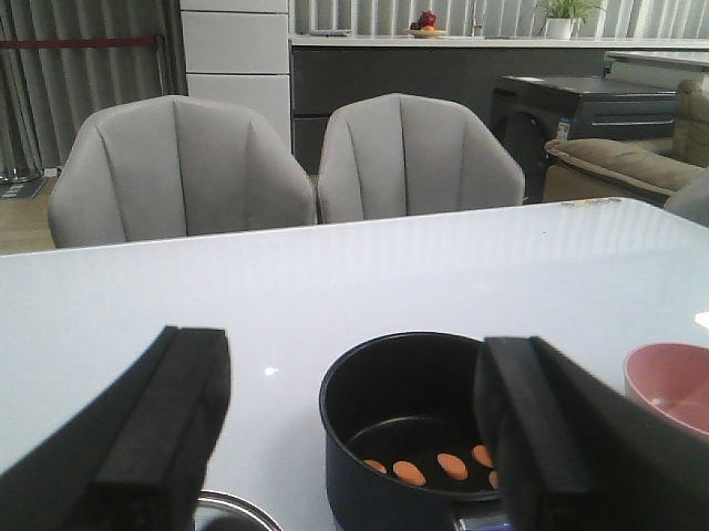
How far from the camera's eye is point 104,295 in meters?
0.69

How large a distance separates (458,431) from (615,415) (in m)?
0.42

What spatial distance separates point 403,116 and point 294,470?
3.197 feet

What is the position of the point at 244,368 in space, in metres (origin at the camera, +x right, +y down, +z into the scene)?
(-0.113, 0.130, 0.554)

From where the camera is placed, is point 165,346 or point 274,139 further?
point 274,139

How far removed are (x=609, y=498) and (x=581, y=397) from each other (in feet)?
0.05

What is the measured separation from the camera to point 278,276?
75.4cm

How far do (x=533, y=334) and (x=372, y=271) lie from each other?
9.41 inches

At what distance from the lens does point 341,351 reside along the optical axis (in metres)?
0.59

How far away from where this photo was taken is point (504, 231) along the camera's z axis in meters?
0.92

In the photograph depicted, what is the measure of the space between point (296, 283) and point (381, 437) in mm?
304

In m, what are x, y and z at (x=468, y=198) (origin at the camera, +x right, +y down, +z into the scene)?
(0.261, -0.098, 1.259)

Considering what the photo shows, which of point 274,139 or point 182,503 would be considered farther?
point 274,139

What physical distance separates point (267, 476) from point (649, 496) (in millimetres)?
400

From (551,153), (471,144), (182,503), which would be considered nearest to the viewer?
(182,503)

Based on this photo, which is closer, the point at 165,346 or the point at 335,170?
the point at 165,346

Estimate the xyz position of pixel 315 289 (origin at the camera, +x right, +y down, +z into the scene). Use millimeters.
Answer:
(-53, 64, 719)

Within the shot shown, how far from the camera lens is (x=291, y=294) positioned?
70.5cm

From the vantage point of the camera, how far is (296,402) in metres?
0.51

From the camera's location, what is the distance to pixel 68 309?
0.66m

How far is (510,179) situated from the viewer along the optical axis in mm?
1210

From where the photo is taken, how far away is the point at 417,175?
126.9 centimetres

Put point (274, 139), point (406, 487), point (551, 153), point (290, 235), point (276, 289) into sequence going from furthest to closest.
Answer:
point (551, 153) > point (274, 139) > point (290, 235) > point (276, 289) > point (406, 487)
